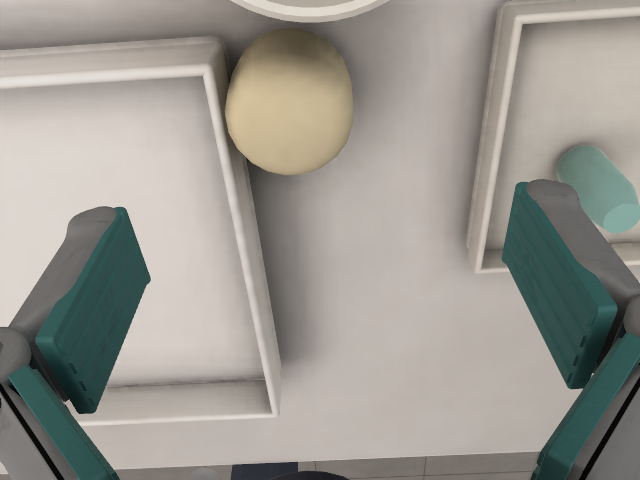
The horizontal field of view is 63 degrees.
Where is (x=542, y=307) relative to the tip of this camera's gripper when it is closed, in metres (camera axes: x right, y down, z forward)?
(0.049, 0.017, -0.021)

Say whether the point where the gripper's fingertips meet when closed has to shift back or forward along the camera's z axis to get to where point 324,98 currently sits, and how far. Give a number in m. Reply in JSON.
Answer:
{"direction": "forward", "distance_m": 0.068}

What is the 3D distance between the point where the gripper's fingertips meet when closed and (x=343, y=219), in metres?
0.17

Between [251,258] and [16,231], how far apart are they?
0.443 ft

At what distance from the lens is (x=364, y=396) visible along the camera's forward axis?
1.344 feet

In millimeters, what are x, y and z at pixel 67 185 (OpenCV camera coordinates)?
(-131, -28, 270)

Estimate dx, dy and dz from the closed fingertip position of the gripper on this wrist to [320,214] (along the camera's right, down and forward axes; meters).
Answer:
(0.000, -0.012, 0.165)

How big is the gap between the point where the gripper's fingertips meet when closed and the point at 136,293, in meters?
0.05

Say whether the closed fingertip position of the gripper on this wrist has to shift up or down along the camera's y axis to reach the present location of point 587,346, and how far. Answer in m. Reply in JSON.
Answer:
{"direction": "down", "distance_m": 0.023}

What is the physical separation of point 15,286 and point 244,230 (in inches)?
6.37

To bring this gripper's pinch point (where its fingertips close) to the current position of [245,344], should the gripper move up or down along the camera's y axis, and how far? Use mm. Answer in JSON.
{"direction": "down", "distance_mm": 72}

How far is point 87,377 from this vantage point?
106mm

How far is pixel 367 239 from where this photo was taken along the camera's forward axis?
0.31 m

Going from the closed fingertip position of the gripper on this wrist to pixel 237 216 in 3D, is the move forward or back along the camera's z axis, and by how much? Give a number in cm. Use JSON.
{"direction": "forward", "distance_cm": 11.1}

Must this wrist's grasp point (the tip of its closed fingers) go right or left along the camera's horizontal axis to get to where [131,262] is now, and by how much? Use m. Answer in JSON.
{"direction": "left", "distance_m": 0.048}

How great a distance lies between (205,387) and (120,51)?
0.772 ft

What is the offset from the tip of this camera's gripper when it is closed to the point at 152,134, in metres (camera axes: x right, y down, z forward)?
(-0.082, -0.049, 0.116)

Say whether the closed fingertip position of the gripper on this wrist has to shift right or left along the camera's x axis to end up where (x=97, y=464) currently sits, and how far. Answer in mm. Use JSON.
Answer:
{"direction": "left", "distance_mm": 33}

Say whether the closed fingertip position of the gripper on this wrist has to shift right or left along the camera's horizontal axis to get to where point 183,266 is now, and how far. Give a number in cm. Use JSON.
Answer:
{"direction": "left", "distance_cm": 8.1}

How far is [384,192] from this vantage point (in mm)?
292
